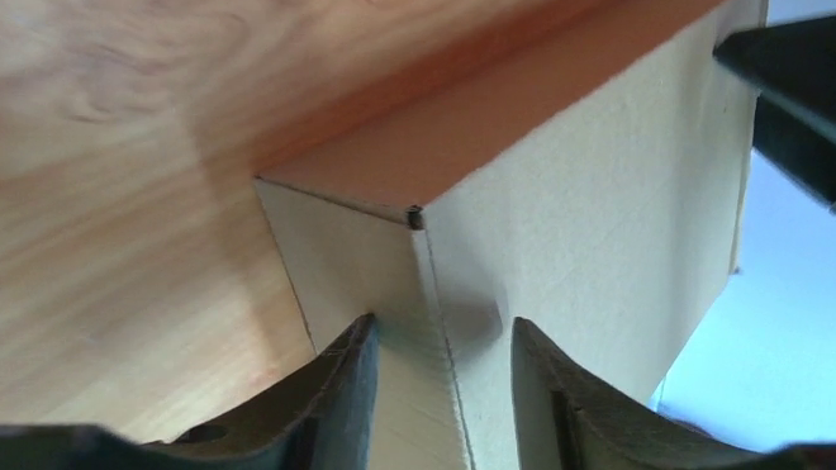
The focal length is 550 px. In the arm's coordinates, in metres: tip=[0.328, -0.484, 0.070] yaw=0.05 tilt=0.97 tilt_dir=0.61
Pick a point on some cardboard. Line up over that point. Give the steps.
Cardboard: pixel (532, 199)
Spot straight below the gripper: (445, 326)
Error right in the picture ≈ 0.026 m
Error up in the picture ≈ 0.032 m
Picture right, in the arm's axes = (cos(yaw), sin(yaw)) = (cos(0.05), sin(0.05)) = (0.999, 0.050)
Picture up, in the arm's axes = (-sin(yaw), cos(yaw)) = (-0.050, 0.999)
Move = error right * picture right + error up * picture up = 0.026 * (0.999, 0.050) + 0.032 * (-0.050, 0.999) = (0.024, 0.033) m
Target = tip + move = (0.328, -0.484) + (0.024, 0.033) = (0.352, -0.451) m
Length of the move = sqrt(0.024^2 + 0.033^2) = 0.041 m
Lined up before the move (within 0.02 m)? 0.041 >= 0.02, so no
